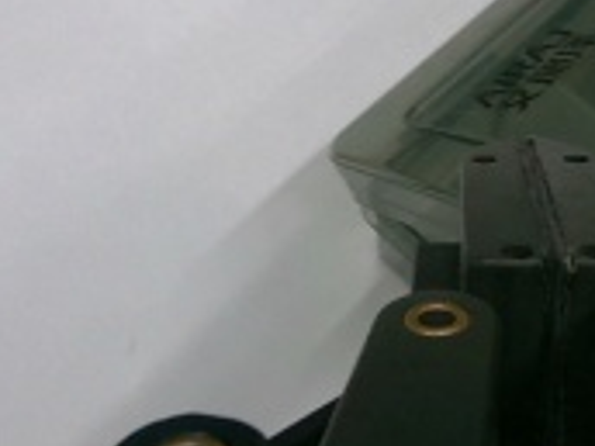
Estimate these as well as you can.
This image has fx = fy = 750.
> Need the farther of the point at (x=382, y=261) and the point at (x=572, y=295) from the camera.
the point at (x=382, y=261)
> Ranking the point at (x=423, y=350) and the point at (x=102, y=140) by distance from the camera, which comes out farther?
the point at (x=102, y=140)
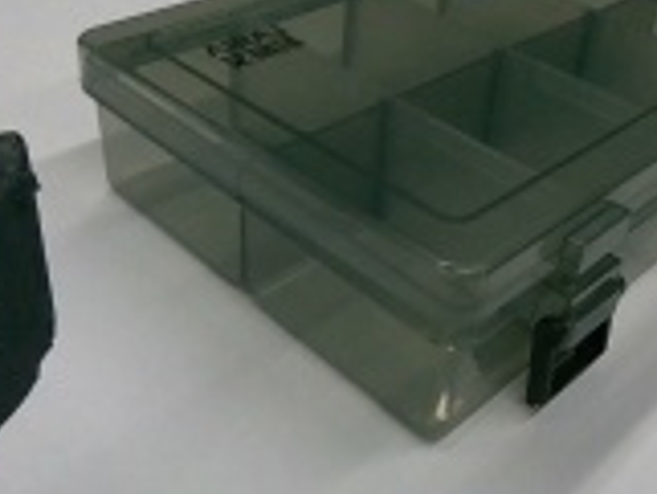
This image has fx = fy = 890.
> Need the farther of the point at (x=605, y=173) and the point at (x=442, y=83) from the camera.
the point at (x=442, y=83)
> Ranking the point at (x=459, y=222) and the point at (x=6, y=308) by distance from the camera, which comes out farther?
the point at (x=459, y=222)
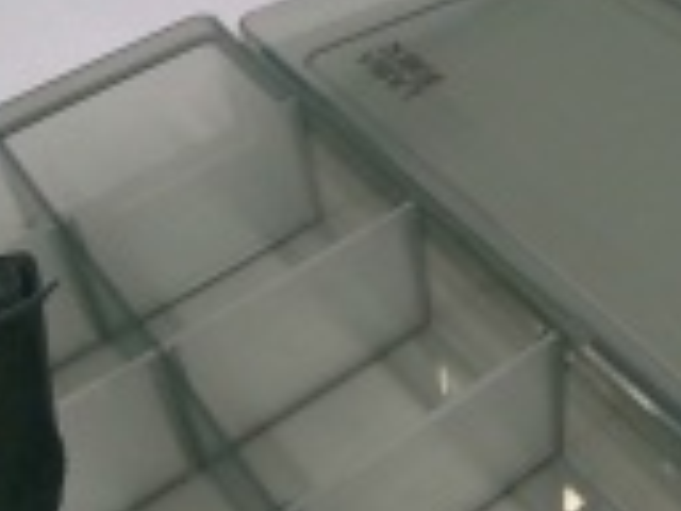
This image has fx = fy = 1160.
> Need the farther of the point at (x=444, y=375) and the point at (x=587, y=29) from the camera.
the point at (x=587, y=29)
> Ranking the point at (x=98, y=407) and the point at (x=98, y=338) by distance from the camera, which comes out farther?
the point at (x=98, y=338)
